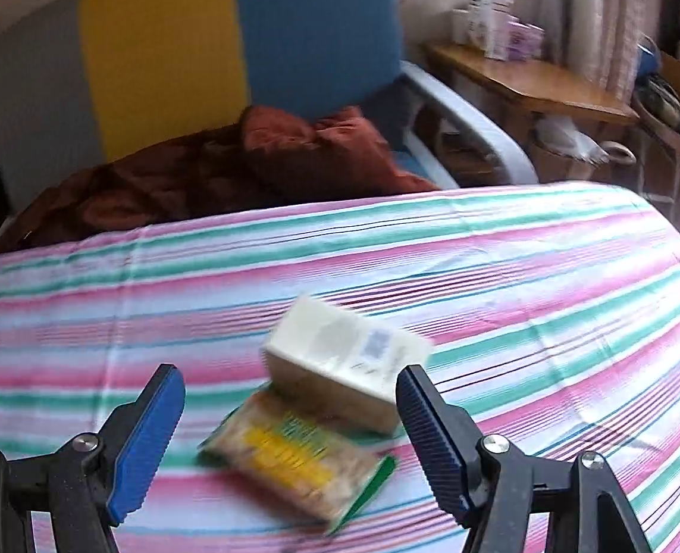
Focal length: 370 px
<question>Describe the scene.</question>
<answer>Two black gripper fingers with blue pads reach over a table covered by a striped cloth, where a pale box and a snack-like packet with yellow and green markings lie together. Behind it is a chair with a blue, yellow and grey back and reddish-brown fabric on its seat. A small wooden table with items on it stands in the back right corner.</answer>
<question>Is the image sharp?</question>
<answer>No, it's somewhat blurry.</answer>
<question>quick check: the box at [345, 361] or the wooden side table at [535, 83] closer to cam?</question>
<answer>box</answer>
